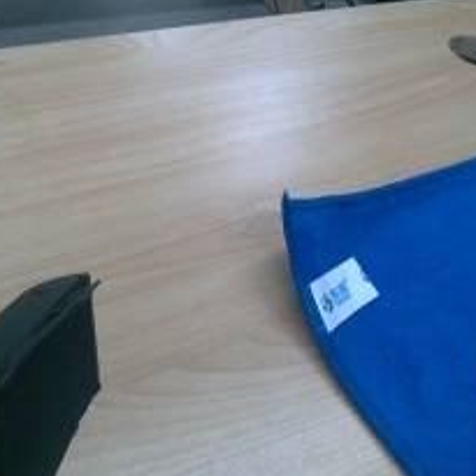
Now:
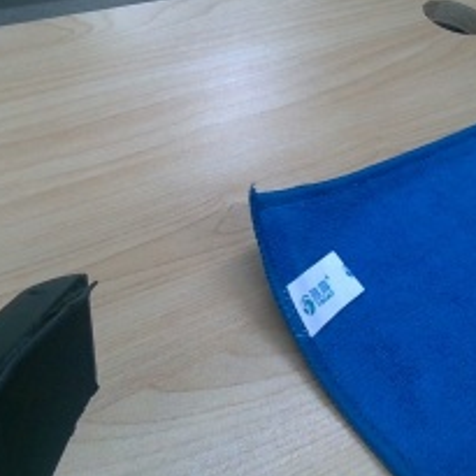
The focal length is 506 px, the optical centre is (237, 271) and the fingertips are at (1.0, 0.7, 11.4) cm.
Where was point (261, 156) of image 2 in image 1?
[288, 170]
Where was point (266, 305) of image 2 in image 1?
[288, 302]
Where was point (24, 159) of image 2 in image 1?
[77, 159]
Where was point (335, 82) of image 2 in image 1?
[361, 106]
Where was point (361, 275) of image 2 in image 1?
[376, 281]
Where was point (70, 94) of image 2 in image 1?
[120, 104]
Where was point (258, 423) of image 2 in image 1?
[275, 404]
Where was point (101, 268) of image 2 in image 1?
[140, 259]
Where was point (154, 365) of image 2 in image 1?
[184, 347]
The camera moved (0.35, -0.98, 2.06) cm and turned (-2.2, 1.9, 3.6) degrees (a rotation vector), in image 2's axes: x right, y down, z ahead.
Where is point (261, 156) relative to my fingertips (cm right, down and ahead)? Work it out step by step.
Match in image 1: (288, 170)
Lens distortion: small
Corrected for the turn = (288, 170) rotated by (2.2, -1.9, -3.6) degrees = (264, 147)
Shift in y = 147 − 156 = -9 px, too small to triangulate
Estimated depth ≈ 24.9 cm
Right of the camera = (x − centre x) × depth / focal length = (261 − 237) × 24.9 / 506 = 1.2 cm
Down from the camera = (y − centre y) × depth / focal length = (156 − 271) × 24.9 / 506 = -5.7 cm
Offset = (right, down, depth) − fingertips = (1.2, -5.7, 24.9) − (1.0, 0.7, 11.4) = (0.2, -6.4, 13.5) cm
If I closed now, would that point be between the fingertips? no
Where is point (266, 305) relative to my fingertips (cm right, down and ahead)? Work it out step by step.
Match in image 1: (288, 302)
Lens distortion: small
Corrected for the turn = (288, 302) rotated by (2.2, -1.9, -3.6) degrees = (272, 280)
Shift in y = 280 − 305 = -25 px
Pixels from centre = 280 − 271 = 9 px
Depth = (focal length × move down − pixels from centre × move ahead) / shift = (506 × (-0.98) − 9 × 2.06) / (-25) = (-495.88 − 18.54) / (-25) = -514.42 / (-25) = 20.6 cm
Right of the camera = (x − centre x) × depth / focal length = (266 − 237) × 20.6 / 506 = 1.2 cm
Down from the camera = (y − centre y) × depth / focal length = (305 − 271) × 20.6 / 506 = 1.4 cm
Offset = (right, down, depth) − fingertips = (1.2, 1.4, 20.6) − (1.0, 0.7, 11.4) = (0.2, 0.7, 9.2) cm
If I closed now, would that point be between the fingertips? no
